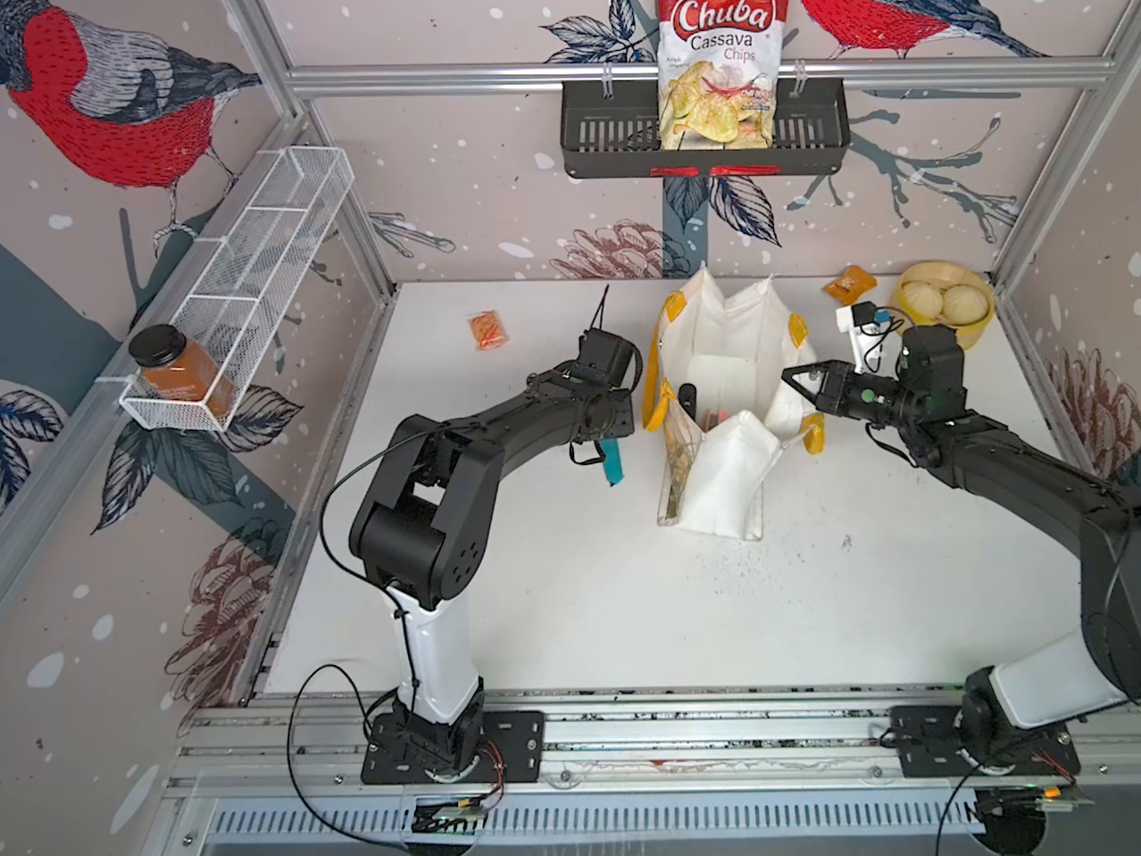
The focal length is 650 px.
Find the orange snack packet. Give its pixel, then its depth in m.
(487, 331), 1.137 m
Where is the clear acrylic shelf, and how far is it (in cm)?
(285, 201), 91.0 cm
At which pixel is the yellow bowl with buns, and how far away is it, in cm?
(947, 295), 112.5 cm
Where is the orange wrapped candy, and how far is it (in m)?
(853, 282), 1.214 m
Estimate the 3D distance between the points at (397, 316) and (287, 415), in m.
0.281
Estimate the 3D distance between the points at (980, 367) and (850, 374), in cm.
45.6
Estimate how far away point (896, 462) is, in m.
0.760
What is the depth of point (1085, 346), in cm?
105.1
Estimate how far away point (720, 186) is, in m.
1.147
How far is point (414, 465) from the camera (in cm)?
52.4
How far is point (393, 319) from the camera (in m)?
1.194
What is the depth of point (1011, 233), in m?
1.194
